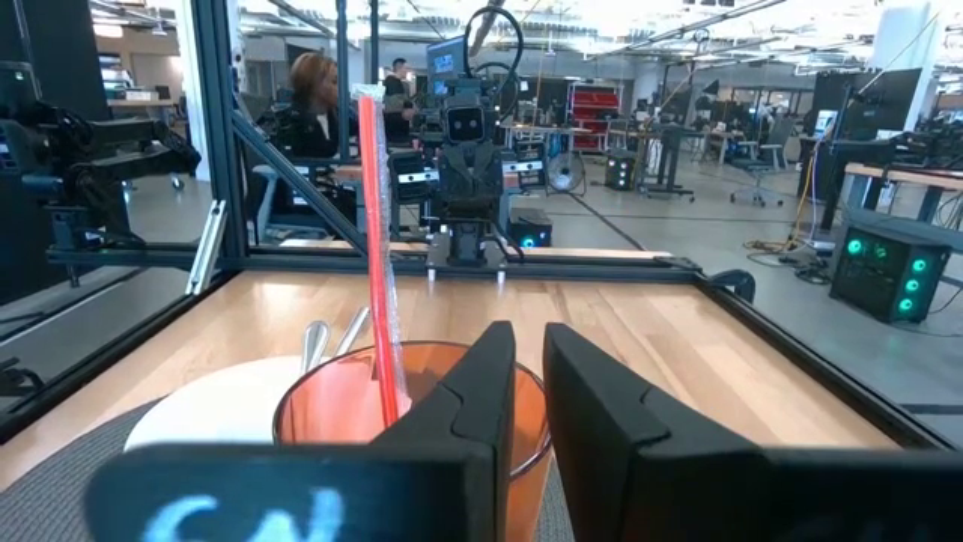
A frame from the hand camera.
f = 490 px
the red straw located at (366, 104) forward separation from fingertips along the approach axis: 0.119 m
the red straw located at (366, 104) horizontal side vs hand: left
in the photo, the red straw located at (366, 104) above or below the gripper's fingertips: above
